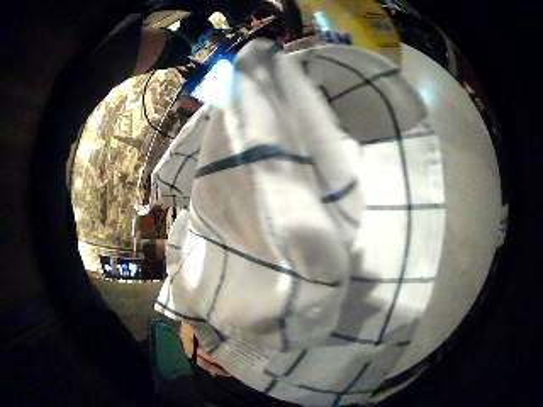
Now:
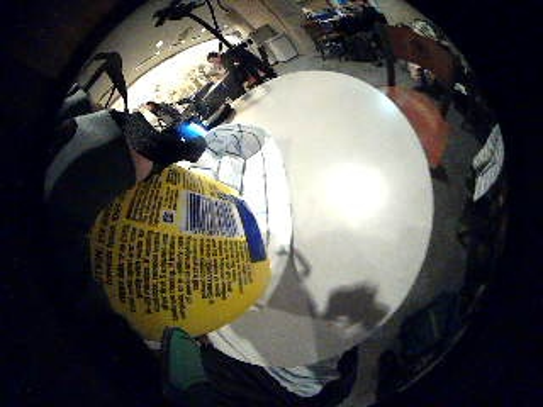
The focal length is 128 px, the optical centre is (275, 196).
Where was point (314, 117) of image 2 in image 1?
out of view
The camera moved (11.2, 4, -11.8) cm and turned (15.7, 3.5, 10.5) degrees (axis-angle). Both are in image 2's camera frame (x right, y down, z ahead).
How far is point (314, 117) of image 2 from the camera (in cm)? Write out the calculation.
Match in image 1: out of view, so can't triangulate
Estimated depth ≈ 18.1 cm
